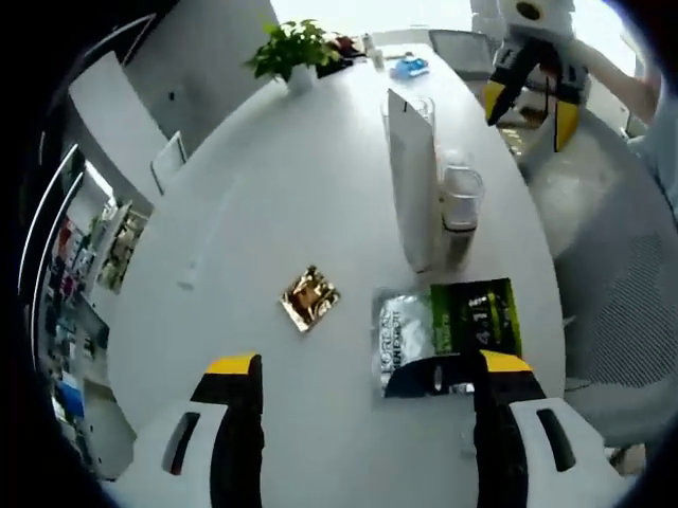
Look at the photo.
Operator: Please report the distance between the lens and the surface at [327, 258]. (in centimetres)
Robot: I'd say 28.2 cm.
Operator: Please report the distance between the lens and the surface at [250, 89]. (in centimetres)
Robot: I'd say 168.3 cm.
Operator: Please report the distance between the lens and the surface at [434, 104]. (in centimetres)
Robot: I'd say 42.4 cm.
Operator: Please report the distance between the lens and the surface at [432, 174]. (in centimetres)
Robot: I'd say 10.9 cm.
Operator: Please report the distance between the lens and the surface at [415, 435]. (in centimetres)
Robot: I'd say 16.4 cm.
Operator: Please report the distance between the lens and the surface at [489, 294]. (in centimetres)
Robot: I'd say 21.0 cm.
